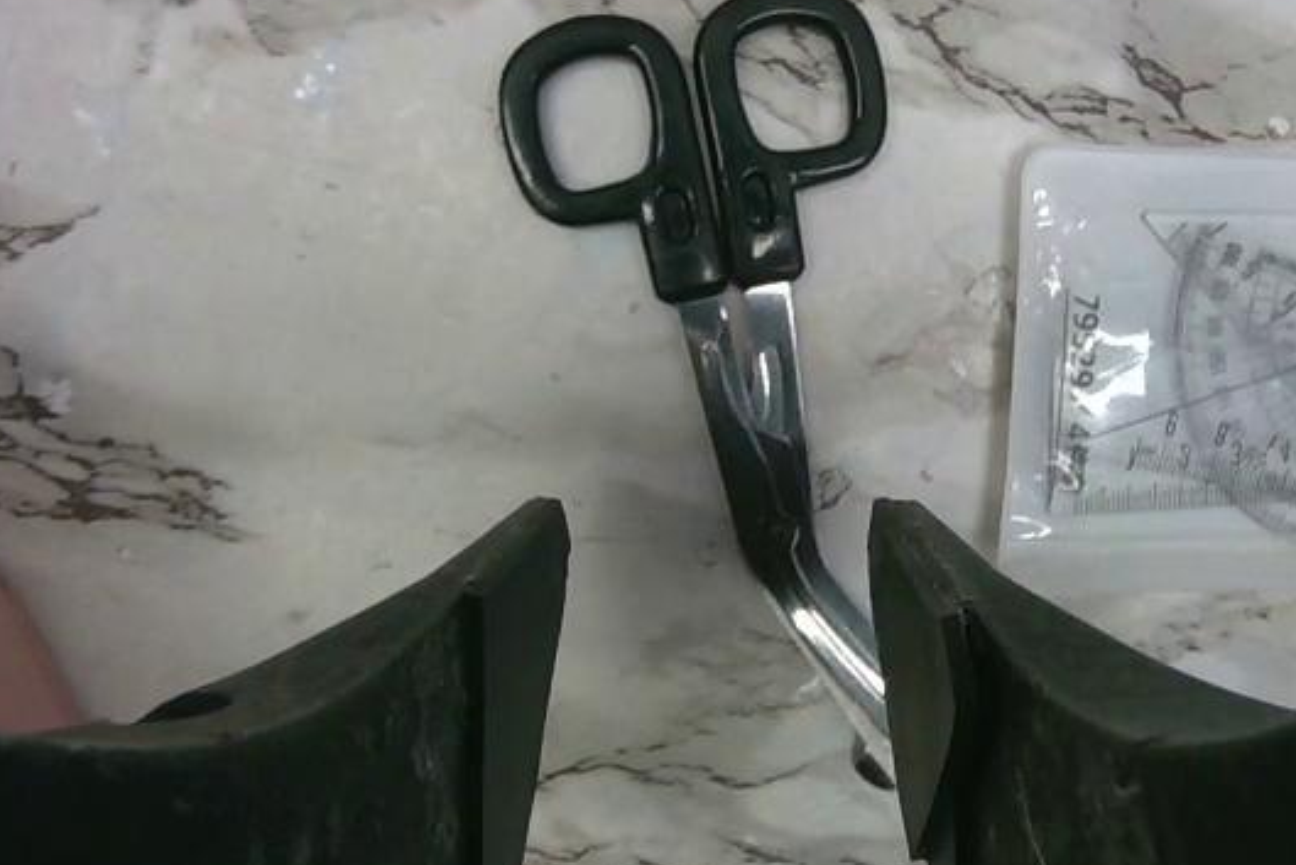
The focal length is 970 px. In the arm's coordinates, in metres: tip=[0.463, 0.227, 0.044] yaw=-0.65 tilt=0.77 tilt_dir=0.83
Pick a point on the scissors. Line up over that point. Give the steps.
Scissors: at (711, 202)
Where the gripper would land: (709, 484)
Gap right in the image ≈ 0.000 m
Gap up in the image ≈ 0.049 m
Image right, in the arm's axes = (cos(yaw), sin(yaw)) = (cos(-0.65), sin(-0.65)) = (0.796, -0.605)
Image up, in the arm's axes = (-sin(yaw), cos(yaw)) = (0.605, 0.796)
Move = gap right × image right + gap up × image up = 0.000 × (0.796, -0.605) + 0.049 × (0.605, 0.796) = (0.030, 0.039) m
Target = tip + move = (0.463, 0.227) + (0.030, 0.039) = (0.493, 0.266) m
Length of the move = √(0.030² + 0.039²) = 0.049 m
Lined up before moving (within 0.02 m)? 0.049 ≥ 0.02, so no
